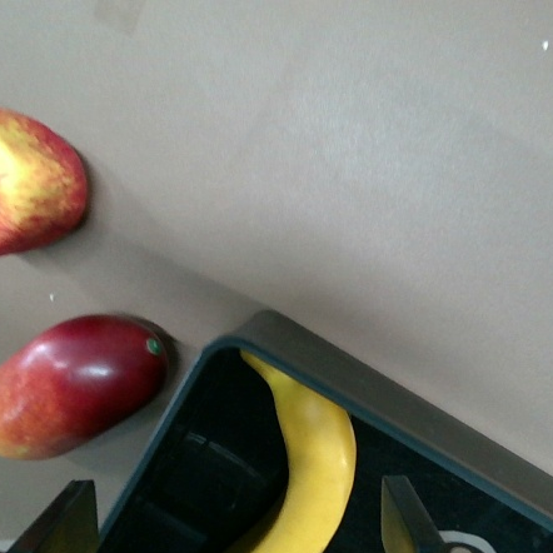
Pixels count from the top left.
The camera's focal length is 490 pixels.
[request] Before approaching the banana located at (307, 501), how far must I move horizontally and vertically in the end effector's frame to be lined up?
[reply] Go 2.8 centimeters to the right and 4.7 centimeters down.
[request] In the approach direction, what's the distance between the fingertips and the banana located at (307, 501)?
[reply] 8.3 centimeters or so.
